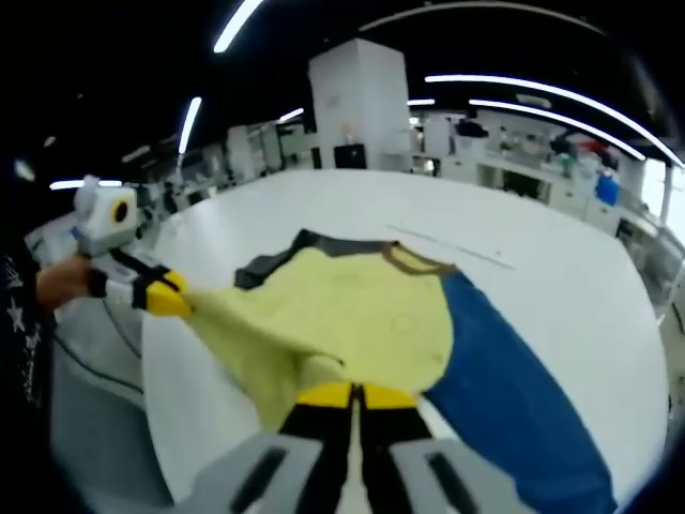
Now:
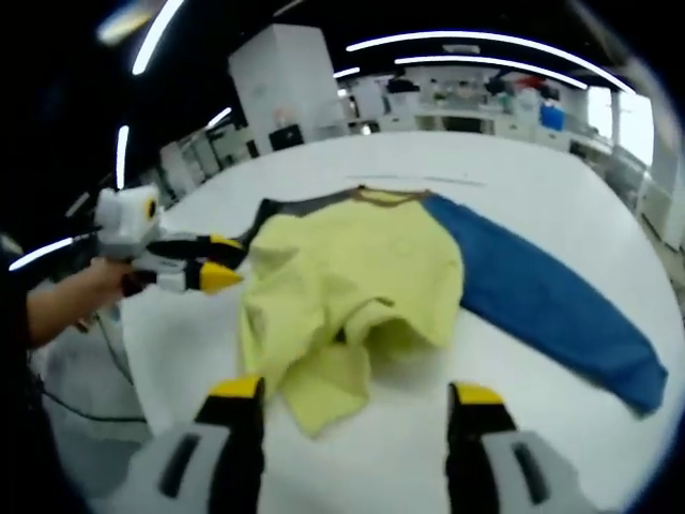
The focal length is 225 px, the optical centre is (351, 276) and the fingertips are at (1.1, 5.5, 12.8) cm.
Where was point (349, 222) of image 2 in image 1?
[367, 279]
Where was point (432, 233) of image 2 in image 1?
[436, 318]
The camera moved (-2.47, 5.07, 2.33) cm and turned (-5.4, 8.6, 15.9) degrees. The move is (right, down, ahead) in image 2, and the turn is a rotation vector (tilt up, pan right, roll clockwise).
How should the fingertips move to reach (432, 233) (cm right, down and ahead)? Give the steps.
Same point in image 1: (436, 318)
Lens distortion: too large to triangulate
Depth by eye: about 25.1 cm
Right of the camera: about 9.7 cm
Down from the camera: about -5.0 cm
From the fingertips = (right, down, depth) - fingertips = (9.7, -5.0, 25.1) - (1.1, 5.5, 12.8) = (8.6, -10.5, 12.3) cm
Would closing now pinch that exact spot? no
